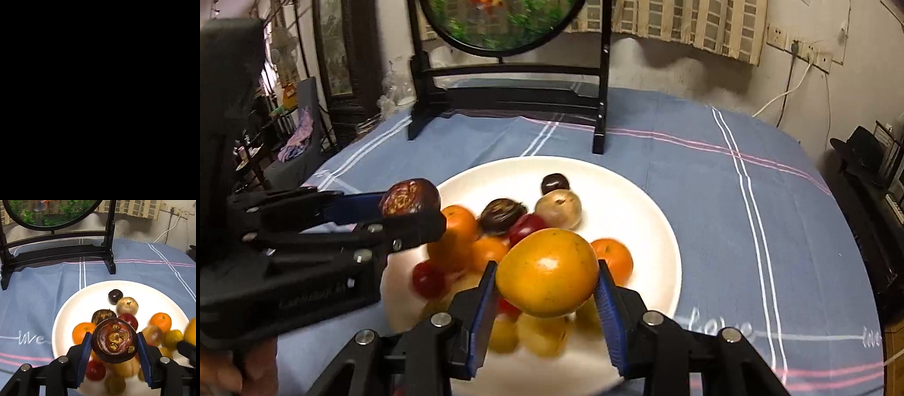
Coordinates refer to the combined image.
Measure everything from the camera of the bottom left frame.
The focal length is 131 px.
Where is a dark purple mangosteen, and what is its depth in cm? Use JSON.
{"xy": [115, 341], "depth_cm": 10.2}
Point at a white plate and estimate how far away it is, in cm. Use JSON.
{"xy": [71, 311], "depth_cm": 23.3}
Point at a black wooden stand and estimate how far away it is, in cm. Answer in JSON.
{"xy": [53, 252], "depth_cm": 34.6}
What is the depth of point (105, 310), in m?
0.233
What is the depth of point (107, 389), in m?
0.150
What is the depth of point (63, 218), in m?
0.288
